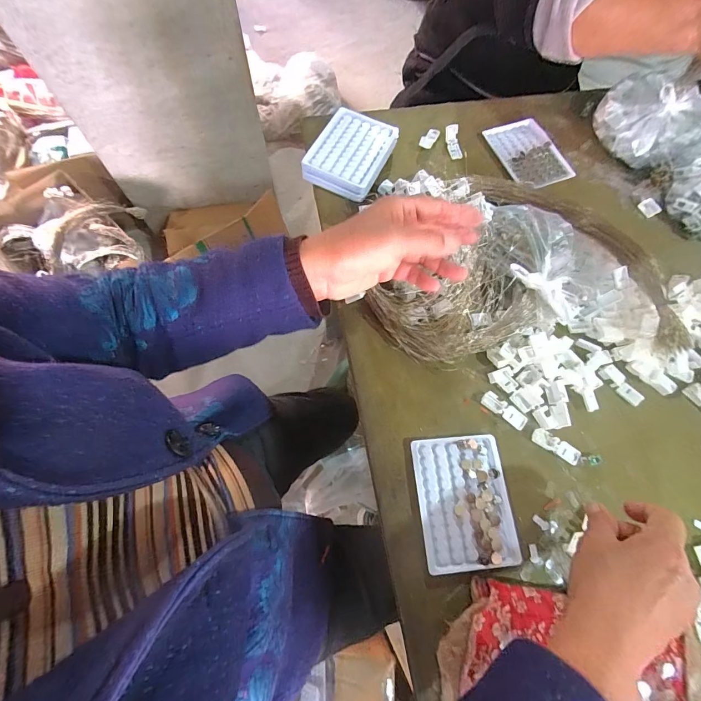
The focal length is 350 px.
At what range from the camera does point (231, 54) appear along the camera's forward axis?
2.480ft

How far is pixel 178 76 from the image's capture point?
2.482ft

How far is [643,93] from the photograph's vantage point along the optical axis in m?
0.540

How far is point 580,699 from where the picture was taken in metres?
0.218

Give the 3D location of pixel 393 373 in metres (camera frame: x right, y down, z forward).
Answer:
(0.052, 0.027, 0.428)

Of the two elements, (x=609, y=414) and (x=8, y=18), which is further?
(x=8, y=18)

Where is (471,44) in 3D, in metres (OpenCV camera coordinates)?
(0.236, -0.599, 0.677)

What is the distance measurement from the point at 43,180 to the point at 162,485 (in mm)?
1107

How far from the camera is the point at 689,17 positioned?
393mm

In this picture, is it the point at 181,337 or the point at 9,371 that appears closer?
the point at 9,371

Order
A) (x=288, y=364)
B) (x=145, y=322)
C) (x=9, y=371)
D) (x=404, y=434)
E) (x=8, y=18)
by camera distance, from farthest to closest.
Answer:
(x=288, y=364) > (x=8, y=18) > (x=404, y=434) > (x=145, y=322) > (x=9, y=371)

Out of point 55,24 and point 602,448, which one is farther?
point 55,24

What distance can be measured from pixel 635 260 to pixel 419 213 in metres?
0.348

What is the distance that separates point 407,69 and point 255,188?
536 mm

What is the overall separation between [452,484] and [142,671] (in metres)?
0.302

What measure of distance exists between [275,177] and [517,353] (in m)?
1.287

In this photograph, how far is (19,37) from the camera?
62.7 cm

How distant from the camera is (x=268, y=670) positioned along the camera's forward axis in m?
0.357

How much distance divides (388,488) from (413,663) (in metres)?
0.154

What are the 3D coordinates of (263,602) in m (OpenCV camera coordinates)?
(-0.087, 0.253, 0.354)

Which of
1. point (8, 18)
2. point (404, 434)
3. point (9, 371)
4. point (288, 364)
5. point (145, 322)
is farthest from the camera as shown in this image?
point (288, 364)

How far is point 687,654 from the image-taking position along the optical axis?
343 millimetres

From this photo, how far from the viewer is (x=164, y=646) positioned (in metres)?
0.190
